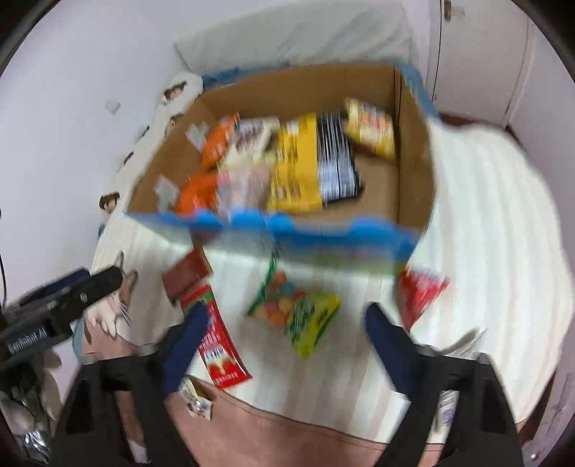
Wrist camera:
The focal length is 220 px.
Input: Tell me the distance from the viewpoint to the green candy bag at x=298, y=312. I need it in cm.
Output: 22.6
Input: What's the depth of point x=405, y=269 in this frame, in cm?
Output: 19.2
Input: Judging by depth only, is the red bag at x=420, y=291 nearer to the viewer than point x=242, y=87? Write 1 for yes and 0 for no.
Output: 1
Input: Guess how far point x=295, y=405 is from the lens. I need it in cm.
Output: 19.4
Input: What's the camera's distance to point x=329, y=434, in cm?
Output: 17.1
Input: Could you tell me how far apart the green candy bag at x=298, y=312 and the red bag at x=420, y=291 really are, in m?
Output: 0.125
